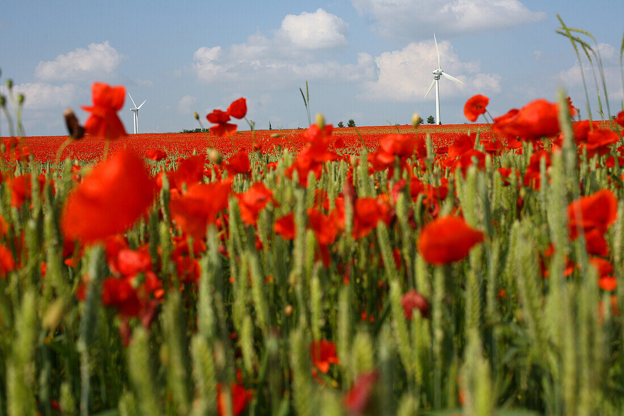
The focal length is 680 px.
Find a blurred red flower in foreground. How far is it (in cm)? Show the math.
Pixel: (108, 198)
Edge pixels: (66, 236), (144, 166)
Size in pixels = √((144 - 66)² + (236 - 166)²) = 105 px
Physical size ≈ 7.0 cm
Distance from the camera = focal length × physical size / size in pixels = 680 × 7.0 / 105 = 45.3 cm
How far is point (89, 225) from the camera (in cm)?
44.9
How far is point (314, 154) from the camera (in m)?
0.50
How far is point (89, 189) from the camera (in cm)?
44.8
